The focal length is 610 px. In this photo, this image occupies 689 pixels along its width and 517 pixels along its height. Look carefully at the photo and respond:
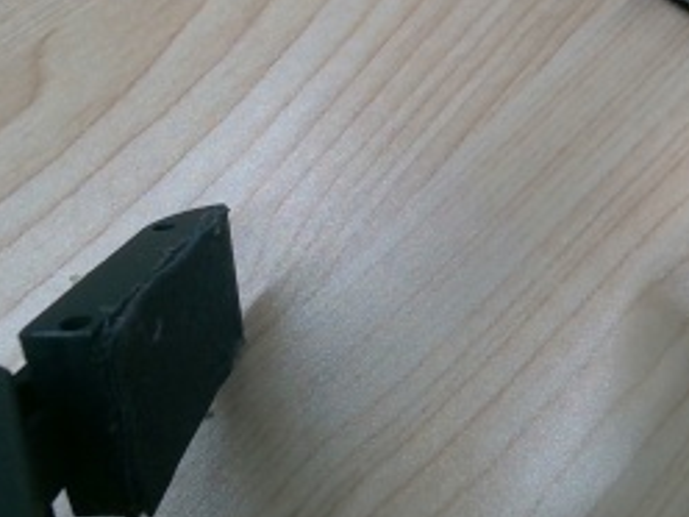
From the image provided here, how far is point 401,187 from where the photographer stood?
0.11 m

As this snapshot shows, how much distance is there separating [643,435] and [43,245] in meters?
0.11

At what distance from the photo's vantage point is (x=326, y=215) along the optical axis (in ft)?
0.37

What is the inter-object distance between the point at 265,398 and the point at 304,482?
15 mm

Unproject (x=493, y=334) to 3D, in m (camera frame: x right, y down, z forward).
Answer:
(0.026, 0.013, 0.101)

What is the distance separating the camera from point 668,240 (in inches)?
4.06

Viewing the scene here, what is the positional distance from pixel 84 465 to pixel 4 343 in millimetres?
54

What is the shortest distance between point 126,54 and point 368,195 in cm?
6.3

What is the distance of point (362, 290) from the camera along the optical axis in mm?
107

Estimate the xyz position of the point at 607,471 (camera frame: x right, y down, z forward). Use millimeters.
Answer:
(41, 33, 89)

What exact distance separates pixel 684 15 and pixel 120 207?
124mm

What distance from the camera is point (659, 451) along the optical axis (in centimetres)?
8.9

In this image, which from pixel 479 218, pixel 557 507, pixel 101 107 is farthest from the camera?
pixel 101 107

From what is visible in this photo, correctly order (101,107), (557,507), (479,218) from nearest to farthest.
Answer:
(557,507) < (479,218) < (101,107)

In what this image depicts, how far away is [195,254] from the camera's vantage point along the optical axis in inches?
3.19

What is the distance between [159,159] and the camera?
0.12 meters

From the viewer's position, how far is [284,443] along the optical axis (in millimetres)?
98

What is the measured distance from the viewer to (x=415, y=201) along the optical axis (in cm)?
11.3

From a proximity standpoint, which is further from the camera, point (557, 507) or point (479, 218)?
point (479, 218)

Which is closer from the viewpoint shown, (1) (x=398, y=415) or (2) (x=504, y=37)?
(1) (x=398, y=415)

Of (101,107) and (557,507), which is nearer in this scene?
(557,507)

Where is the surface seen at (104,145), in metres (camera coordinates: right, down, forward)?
(-0.046, -0.022, 0.126)
